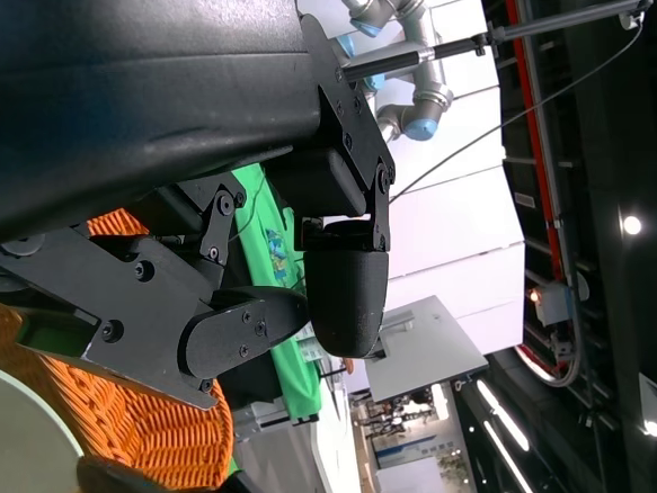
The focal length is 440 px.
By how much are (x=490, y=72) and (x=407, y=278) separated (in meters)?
0.98

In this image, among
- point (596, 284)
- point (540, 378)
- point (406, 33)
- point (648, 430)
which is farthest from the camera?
point (540, 378)

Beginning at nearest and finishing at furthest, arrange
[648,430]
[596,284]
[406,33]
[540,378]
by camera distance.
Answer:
[406,33], [648,430], [596,284], [540,378]

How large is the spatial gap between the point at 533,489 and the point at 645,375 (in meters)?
2.19

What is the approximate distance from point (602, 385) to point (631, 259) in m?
1.52

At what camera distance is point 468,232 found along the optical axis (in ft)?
6.88

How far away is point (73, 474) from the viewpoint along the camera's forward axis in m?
0.20

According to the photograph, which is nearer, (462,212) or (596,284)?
(462,212)

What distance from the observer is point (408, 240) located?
6.809ft

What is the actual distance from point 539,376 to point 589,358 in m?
0.89

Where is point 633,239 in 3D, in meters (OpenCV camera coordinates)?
(2.084, -0.050, 2.969)

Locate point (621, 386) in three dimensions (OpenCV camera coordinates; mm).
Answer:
(2339, 1120, 3453)

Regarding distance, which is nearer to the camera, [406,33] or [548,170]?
[406,33]

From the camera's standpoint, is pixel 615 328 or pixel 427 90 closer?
pixel 427 90

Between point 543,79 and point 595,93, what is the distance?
720mm

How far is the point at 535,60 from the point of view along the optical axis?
3.44 meters

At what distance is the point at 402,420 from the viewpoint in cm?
422.7

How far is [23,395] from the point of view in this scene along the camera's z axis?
0.592 ft

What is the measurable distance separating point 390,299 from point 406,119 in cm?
89.6

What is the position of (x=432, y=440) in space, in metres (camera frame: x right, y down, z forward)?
(1.011, 1.896, 4.251)

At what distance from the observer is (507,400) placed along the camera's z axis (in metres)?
4.76

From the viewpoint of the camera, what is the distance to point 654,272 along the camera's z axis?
3028 millimetres

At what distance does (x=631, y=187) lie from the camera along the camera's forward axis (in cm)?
288.9
